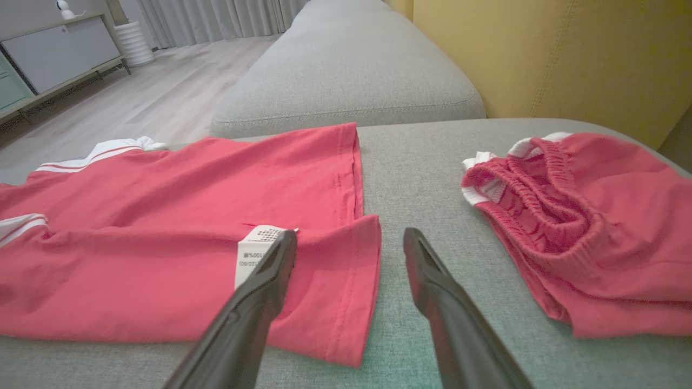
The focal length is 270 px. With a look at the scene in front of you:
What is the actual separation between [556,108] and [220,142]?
0.505 meters

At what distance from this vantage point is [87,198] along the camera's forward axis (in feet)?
0.818

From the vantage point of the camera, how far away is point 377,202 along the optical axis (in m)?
0.215

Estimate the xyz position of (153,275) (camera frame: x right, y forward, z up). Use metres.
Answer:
(-0.129, 0.176, -0.040)

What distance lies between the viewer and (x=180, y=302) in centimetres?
15.3

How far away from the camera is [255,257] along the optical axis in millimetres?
151

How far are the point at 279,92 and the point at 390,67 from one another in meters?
0.228

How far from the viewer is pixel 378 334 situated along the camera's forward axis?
0.143 meters

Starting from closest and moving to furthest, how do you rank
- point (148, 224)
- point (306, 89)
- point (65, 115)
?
point (148, 224), point (306, 89), point (65, 115)

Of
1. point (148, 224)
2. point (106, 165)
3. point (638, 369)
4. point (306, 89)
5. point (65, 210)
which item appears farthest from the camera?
point (306, 89)

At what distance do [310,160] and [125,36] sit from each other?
3.326m

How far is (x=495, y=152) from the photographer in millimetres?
266

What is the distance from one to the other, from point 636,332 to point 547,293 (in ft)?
0.132

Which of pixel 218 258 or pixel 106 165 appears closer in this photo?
pixel 218 258

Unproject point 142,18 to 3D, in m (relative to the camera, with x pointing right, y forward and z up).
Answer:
(-2.319, 2.887, 2.247)

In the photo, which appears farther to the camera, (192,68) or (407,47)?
(192,68)

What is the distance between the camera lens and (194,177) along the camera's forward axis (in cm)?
24.0

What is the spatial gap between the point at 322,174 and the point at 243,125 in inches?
13.10

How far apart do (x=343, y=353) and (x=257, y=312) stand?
7.3 cm

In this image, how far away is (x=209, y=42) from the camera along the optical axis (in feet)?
10.070

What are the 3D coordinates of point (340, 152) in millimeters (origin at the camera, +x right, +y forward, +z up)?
(-6, 265, 64)

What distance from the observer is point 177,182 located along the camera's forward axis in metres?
0.235

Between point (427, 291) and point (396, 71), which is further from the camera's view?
point (396, 71)
